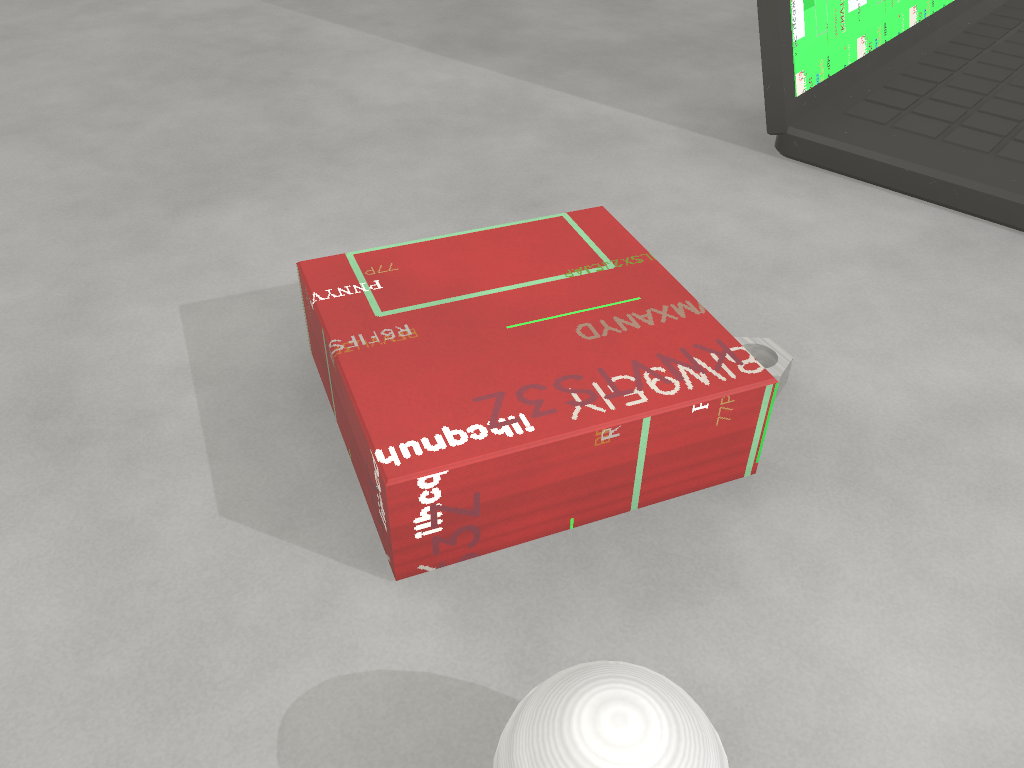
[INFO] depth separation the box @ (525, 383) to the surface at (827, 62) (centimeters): 16.1
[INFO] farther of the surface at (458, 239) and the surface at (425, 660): surface at (458, 239)
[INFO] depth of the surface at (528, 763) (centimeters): 12.1
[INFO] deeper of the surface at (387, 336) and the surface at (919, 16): surface at (919, 16)
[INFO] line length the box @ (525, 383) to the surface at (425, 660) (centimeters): 5.9
